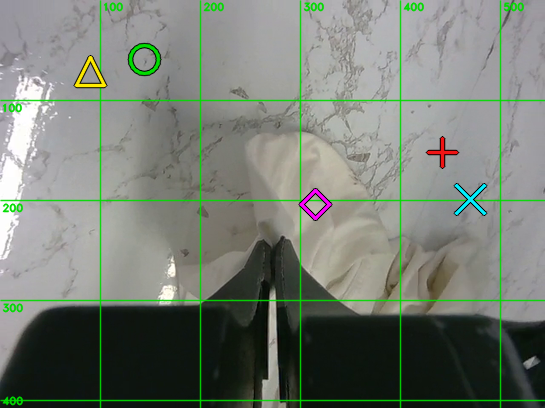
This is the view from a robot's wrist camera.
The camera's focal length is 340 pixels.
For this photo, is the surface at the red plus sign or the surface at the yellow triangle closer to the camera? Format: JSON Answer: {"value": "surface at the yellow triangle"}
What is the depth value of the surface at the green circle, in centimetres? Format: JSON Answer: {"value_cm": 20.5}
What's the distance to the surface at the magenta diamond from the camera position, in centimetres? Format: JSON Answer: {"value_cm": 27.5}
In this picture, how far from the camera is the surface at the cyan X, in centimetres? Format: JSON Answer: {"value_cm": 40.2}
